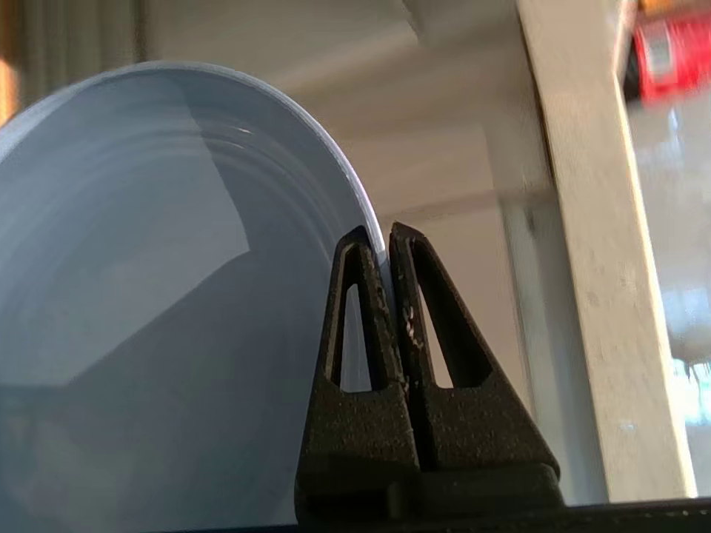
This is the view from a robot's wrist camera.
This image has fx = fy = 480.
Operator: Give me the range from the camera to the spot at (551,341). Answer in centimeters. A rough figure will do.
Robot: Somewhere near 27 cm.
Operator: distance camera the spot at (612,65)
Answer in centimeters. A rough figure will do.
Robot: That's 25 cm.
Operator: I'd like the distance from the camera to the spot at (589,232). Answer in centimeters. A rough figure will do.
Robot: The camera is 26 cm from the spot at (589,232).
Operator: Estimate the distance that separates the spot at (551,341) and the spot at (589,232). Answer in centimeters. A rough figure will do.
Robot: Best guess: 7 cm.
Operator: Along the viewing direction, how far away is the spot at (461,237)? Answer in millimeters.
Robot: 310 mm.
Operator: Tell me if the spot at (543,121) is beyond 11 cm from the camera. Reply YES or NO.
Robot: YES
